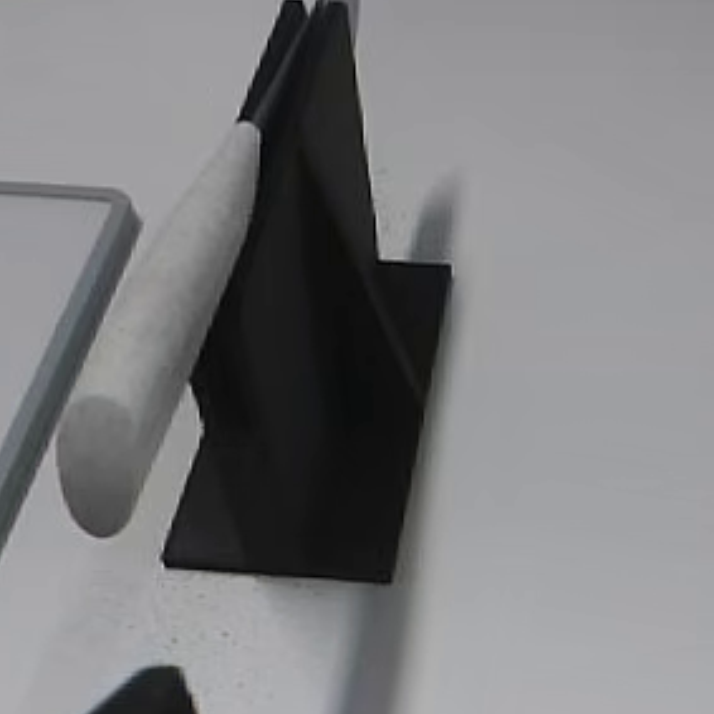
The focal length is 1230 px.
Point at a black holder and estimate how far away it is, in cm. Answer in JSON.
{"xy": [321, 346], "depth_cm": 40.7}
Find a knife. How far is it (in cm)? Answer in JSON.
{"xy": [170, 321], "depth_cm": 28.6}
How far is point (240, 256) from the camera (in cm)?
33.5
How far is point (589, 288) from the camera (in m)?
0.51
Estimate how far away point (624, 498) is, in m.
0.44
